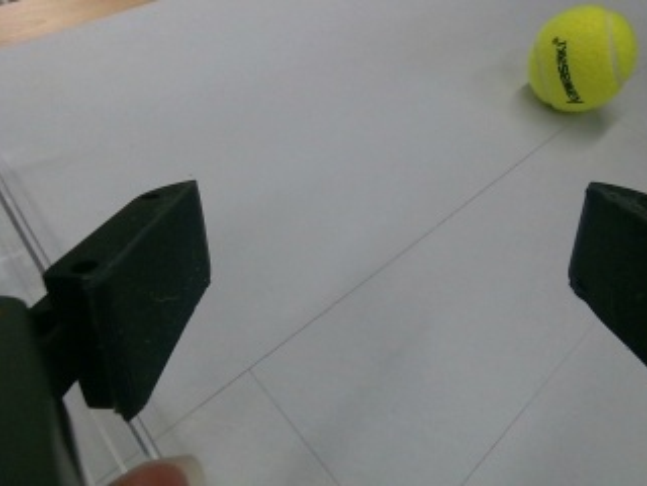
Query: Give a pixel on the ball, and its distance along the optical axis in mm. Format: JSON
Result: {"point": [581, 57], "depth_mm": 257}
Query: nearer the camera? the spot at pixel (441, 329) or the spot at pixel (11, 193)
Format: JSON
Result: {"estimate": "spot at pixel (441, 329)"}
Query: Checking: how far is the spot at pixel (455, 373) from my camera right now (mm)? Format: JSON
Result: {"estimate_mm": 188}
